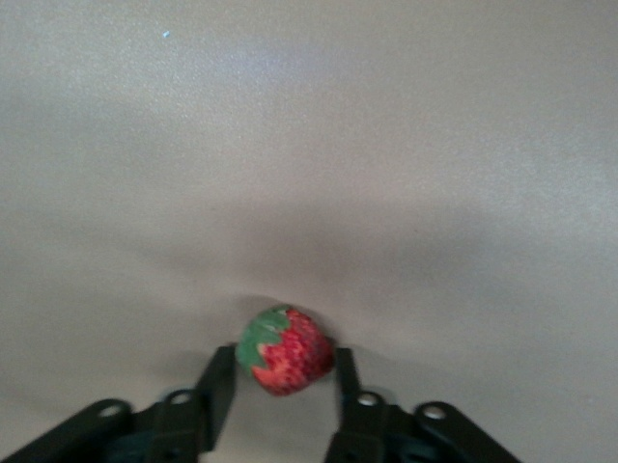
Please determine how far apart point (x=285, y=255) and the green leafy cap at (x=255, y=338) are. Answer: 3cm
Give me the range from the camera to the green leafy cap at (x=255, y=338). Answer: 15cm
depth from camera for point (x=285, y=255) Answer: 15cm
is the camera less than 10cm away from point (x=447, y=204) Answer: No
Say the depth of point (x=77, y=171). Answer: 15cm
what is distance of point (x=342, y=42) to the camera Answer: 14cm
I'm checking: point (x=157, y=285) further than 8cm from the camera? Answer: Yes
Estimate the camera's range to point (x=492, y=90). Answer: 14cm
